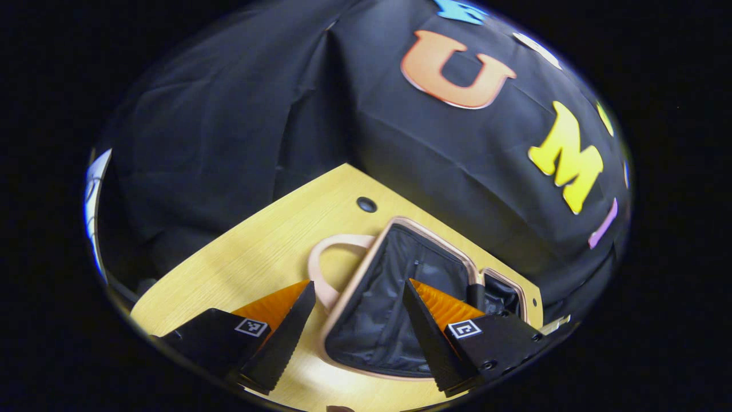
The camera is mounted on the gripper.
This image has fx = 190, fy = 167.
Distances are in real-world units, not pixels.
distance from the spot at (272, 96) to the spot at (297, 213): 35.7 centimetres
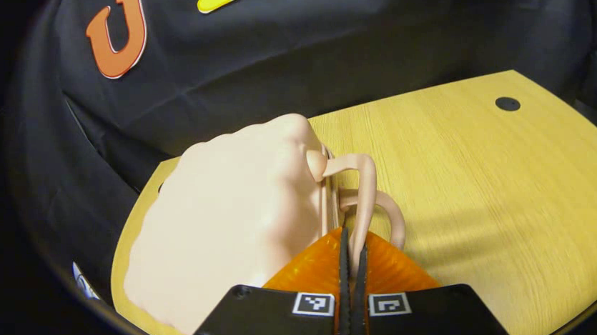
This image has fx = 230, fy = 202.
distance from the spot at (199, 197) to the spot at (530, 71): 70.8 centimetres
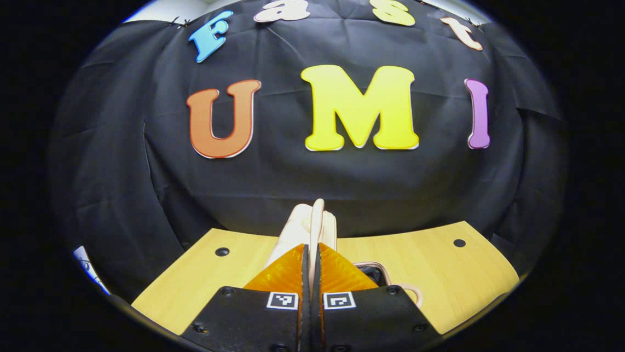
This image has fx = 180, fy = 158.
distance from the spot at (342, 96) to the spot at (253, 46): 38.1 centimetres
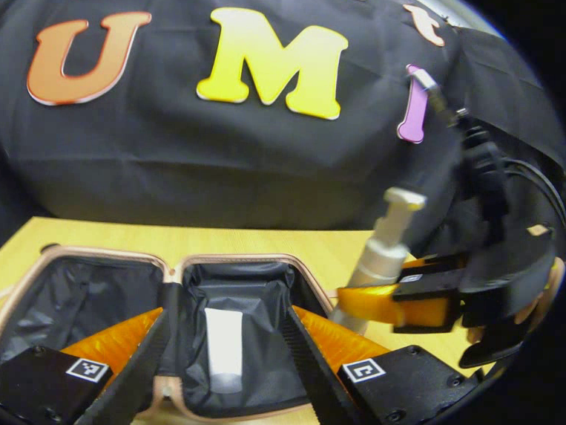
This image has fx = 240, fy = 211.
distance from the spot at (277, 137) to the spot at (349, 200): 30.0 centimetres
